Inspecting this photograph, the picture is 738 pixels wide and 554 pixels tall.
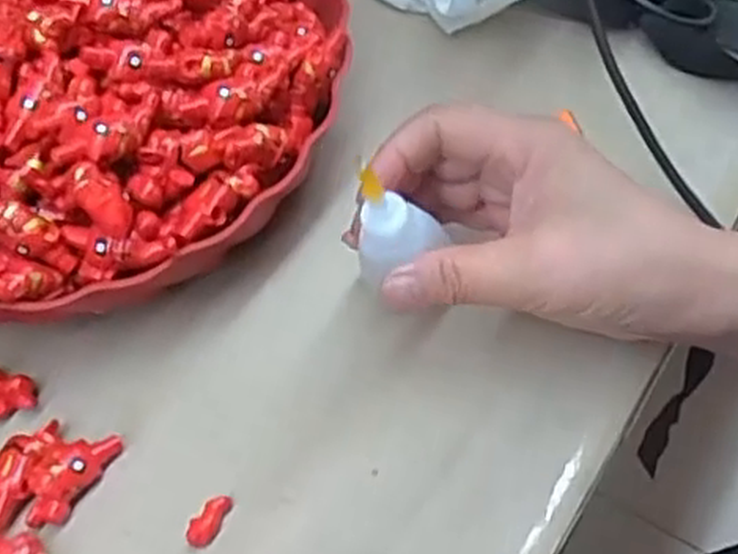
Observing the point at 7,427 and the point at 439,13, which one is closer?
the point at 7,427

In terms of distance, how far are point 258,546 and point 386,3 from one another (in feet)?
0.894

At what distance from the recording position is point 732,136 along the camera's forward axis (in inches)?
15.67

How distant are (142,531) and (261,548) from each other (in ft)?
0.146

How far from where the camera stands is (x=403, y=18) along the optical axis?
45.2cm

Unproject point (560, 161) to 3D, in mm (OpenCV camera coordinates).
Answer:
(65, -39, 299)

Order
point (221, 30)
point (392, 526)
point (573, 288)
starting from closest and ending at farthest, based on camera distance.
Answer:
point (573, 288)
point (392, 526)
point (221, 30)

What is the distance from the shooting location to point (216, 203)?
332 millimetres

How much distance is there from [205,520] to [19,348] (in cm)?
11.1

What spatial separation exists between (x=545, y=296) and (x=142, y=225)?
143 millimetres

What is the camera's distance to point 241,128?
34.3 centimetres

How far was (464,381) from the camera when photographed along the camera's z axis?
33.7 cm

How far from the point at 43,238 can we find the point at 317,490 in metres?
0.130

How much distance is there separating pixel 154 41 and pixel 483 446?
197mm

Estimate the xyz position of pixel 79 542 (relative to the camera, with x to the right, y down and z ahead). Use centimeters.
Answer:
(-10.0, 9.2, 33.2)

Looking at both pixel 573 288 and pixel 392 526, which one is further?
pixel 392 526

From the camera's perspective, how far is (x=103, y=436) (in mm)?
349

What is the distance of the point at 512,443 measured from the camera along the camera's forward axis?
1.083ft

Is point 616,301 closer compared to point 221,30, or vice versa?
point 616,301

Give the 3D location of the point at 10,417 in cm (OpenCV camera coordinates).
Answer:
(-13.4, 5.2, 35.6)

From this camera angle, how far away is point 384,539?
31.8 cm

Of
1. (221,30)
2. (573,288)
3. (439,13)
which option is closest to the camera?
(573,288)

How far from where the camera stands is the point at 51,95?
0.339 metres
